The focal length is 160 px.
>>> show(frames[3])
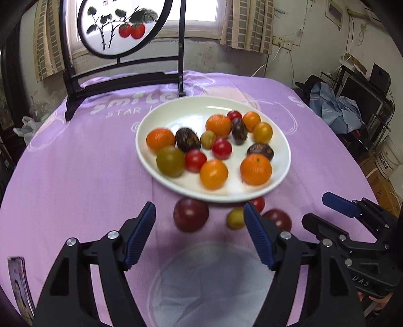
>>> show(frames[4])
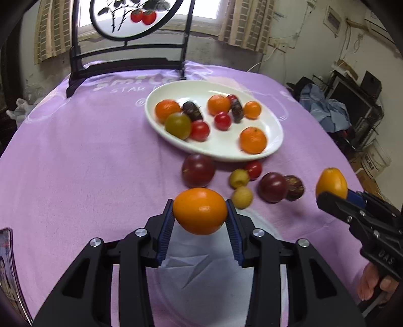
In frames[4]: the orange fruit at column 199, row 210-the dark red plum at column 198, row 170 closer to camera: orange fruit
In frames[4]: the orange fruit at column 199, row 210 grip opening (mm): 38
